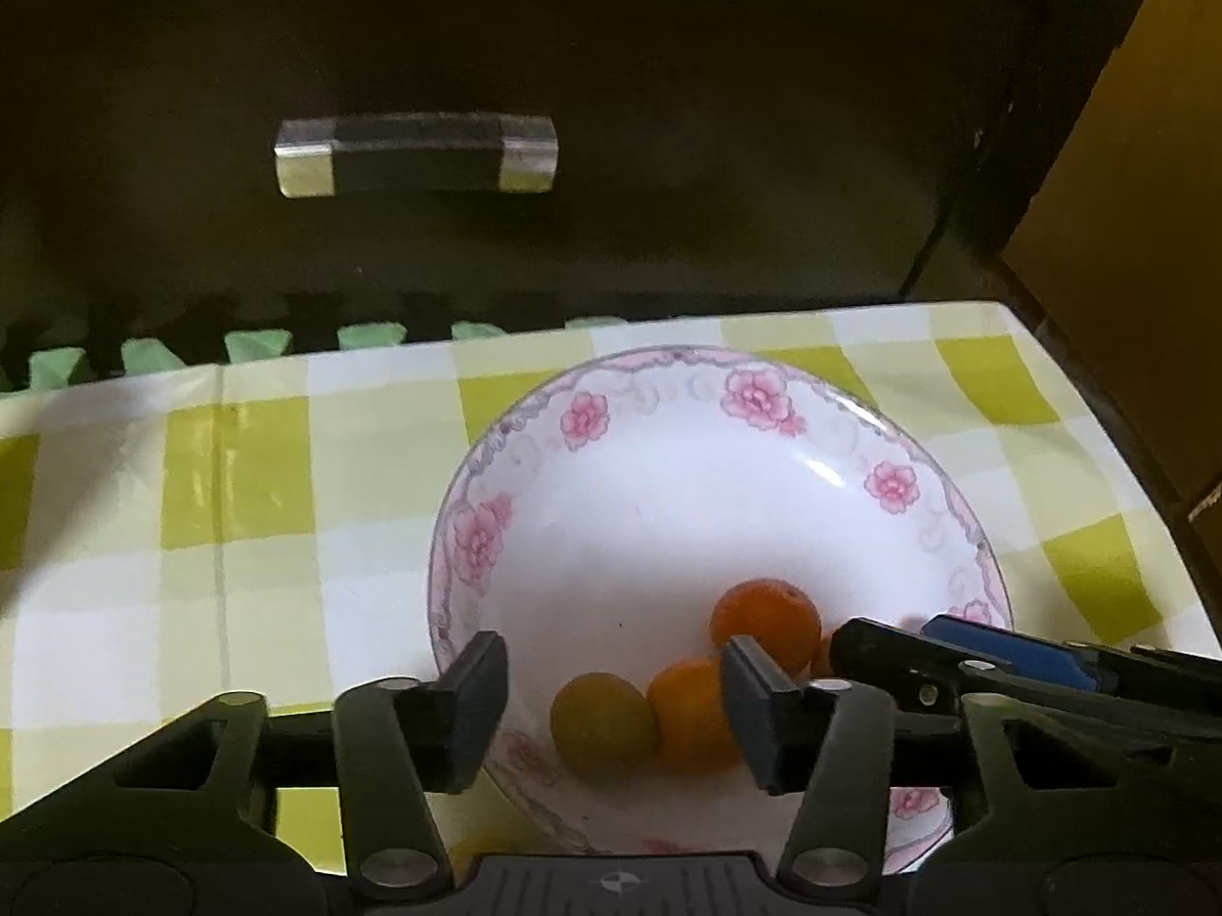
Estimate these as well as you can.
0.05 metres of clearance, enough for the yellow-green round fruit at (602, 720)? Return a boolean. True
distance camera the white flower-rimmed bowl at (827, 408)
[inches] It's roughly 10.2 inches from the lens.
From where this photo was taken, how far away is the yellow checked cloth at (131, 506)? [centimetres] I'd say 21.1 centimetres.
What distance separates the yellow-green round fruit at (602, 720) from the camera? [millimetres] That's 178 millimetres.
